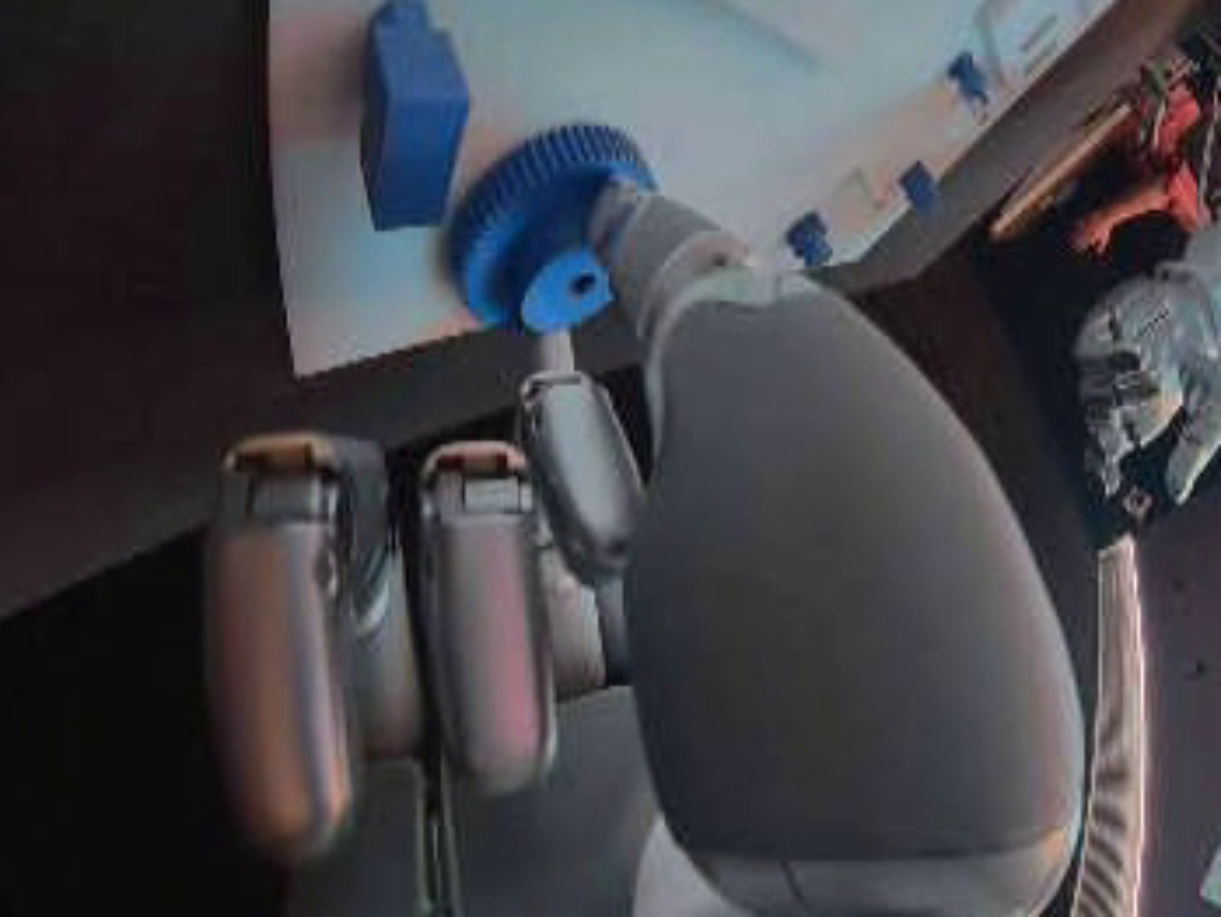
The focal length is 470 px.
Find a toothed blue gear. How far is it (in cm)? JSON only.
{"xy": [519, 250], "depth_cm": 12.6}
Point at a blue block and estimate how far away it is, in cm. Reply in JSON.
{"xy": [414, 89], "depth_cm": 5.5}
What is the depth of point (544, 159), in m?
0.104
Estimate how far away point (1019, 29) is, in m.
0.162
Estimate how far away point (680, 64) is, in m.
0.107
